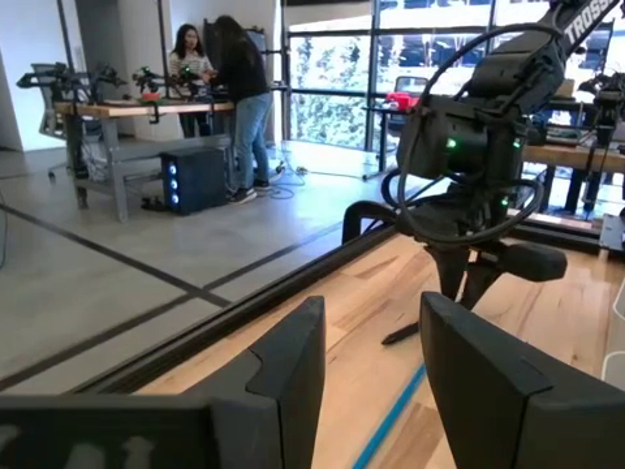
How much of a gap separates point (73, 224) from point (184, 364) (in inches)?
138.92

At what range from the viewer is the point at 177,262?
8.981 feet

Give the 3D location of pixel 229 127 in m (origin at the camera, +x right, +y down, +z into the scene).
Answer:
(-0.743, -0.970, 3.869)

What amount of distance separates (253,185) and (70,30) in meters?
3.089

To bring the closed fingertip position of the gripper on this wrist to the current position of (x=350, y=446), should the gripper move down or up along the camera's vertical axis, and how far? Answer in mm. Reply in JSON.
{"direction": "down", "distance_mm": 132}

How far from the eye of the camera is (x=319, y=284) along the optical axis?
0.540m

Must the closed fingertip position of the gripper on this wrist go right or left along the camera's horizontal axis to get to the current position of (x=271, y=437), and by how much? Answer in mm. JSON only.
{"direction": "left", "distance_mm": 21}

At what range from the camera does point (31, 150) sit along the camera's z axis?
17.960ft

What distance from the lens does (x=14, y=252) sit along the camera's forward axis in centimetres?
288.1

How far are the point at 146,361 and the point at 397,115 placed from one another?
4809mm

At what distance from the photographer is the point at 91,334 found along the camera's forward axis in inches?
77.88

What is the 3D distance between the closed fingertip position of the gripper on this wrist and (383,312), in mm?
380

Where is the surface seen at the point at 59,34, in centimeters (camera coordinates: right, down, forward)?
(-300.4, -237.4, 514.6)

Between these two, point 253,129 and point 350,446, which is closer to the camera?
point 350,446

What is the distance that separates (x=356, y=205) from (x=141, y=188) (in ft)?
12.304

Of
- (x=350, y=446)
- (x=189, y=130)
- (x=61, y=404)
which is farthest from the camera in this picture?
(x=189, y=130)

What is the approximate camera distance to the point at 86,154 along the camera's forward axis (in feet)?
12.473

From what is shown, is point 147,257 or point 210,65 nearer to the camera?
point 147,257

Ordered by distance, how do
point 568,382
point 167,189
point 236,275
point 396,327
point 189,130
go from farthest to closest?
point 189,130
point 167,189
point 236,275
point 396,327
point 568,382

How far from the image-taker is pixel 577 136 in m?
1.985

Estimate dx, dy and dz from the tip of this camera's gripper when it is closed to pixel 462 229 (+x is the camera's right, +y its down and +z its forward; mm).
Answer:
(130, -25, 292)

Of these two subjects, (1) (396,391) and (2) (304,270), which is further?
(2) (304,270)

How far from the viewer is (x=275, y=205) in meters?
3.931

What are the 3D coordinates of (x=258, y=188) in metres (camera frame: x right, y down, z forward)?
(-0.544, -0.468, 4.339)

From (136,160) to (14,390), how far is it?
2.361 meters

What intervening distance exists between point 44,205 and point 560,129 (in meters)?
4.087

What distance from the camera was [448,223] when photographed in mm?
397
